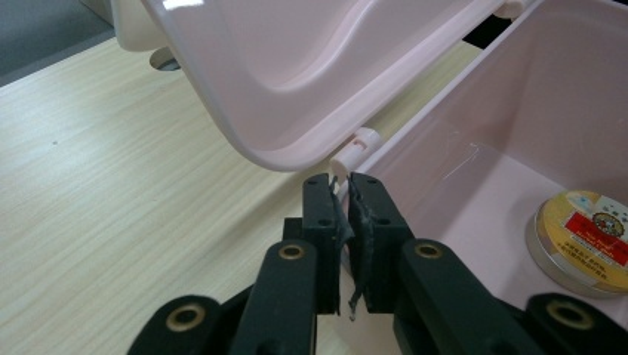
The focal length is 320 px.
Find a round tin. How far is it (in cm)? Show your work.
Pixel: (576, 234)
Endpoints: (576, 191), (576, 292)
Size in the image = 292 - 191 = 101 px
True size: about 6.8 cm
Distance from the camera = focal length * true size / size in the image = 320 * 6.8 / 101 = 21.5 cm
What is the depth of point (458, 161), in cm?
25.5
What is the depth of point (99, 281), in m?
0.21
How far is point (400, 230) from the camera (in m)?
0.08
